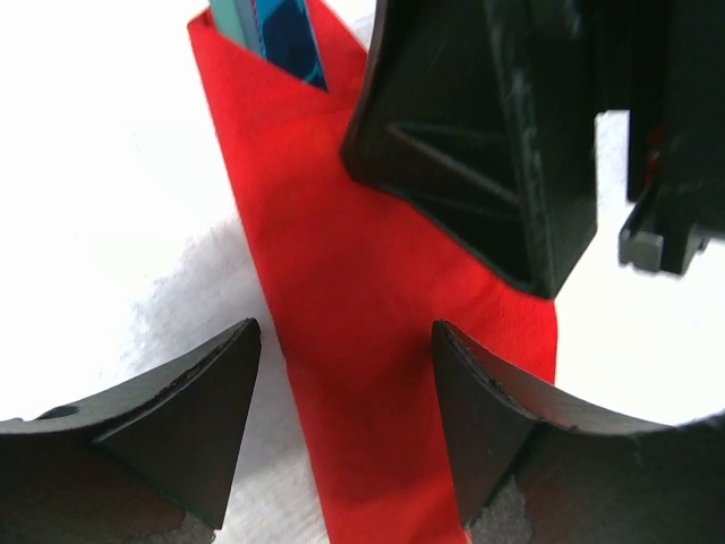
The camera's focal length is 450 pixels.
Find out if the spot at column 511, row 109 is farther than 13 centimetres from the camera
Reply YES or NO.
NO

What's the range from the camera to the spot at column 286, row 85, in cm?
14.2 centimetres

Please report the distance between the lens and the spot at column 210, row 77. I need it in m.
0.138 metres

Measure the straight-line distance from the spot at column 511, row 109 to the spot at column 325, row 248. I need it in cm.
9.0 centimetres

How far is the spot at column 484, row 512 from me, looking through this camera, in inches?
3.4 inches

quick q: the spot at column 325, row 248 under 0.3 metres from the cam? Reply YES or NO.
YES

